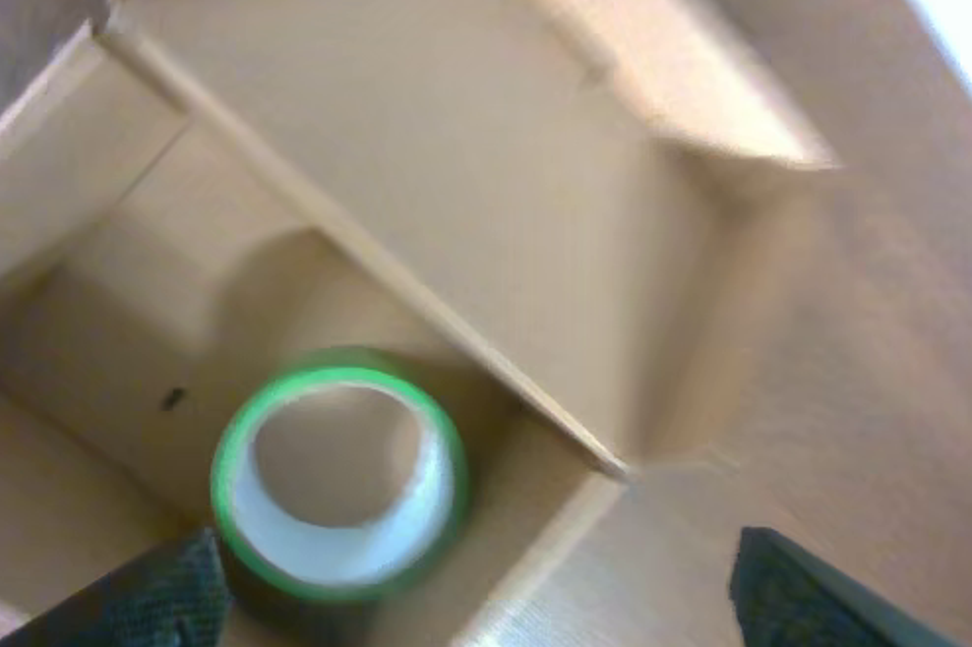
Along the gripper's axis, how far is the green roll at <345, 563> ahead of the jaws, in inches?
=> ~4.6 in
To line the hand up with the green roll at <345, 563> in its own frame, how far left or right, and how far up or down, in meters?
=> 0.055 m left; 0.121 m down
